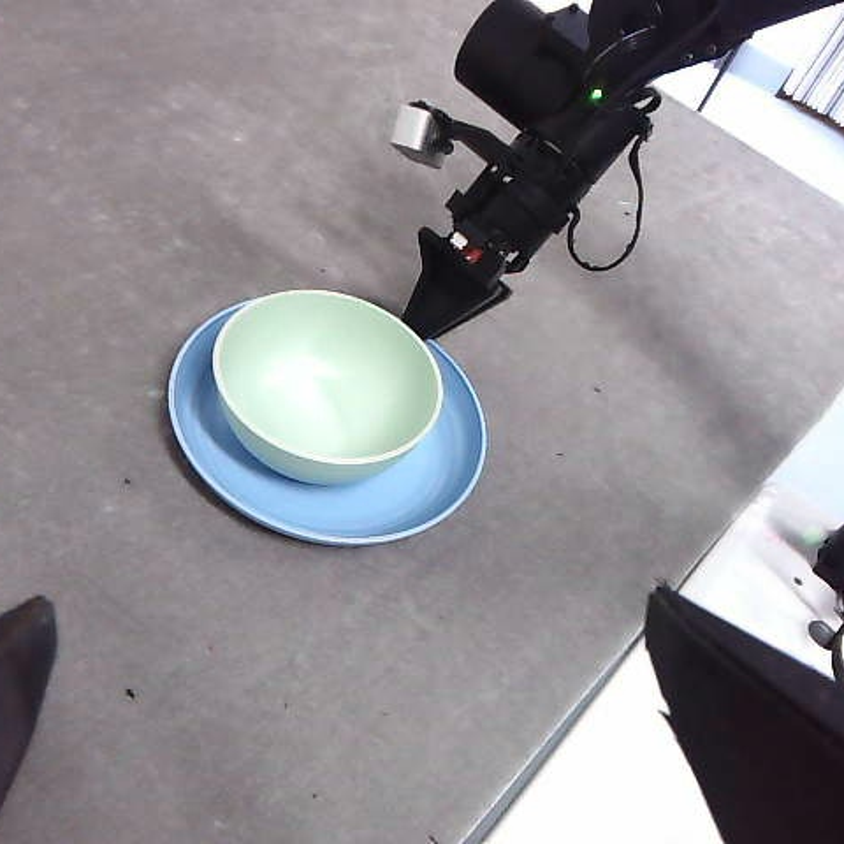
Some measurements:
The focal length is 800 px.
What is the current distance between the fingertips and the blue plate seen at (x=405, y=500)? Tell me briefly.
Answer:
My estimate: 0.361 meters.
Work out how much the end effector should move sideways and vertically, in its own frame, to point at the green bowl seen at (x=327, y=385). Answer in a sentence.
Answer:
You'd move 0.019 meters left and 0.089 meters down.
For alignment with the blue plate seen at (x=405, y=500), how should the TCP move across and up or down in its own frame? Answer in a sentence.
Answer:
Shift 0.030 meters right and 0.142 meters down.
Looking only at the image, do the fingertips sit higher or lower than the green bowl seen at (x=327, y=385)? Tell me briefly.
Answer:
The fingertips are lower in the image.
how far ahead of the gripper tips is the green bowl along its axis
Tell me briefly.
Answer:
Roughly 0.392 meters.
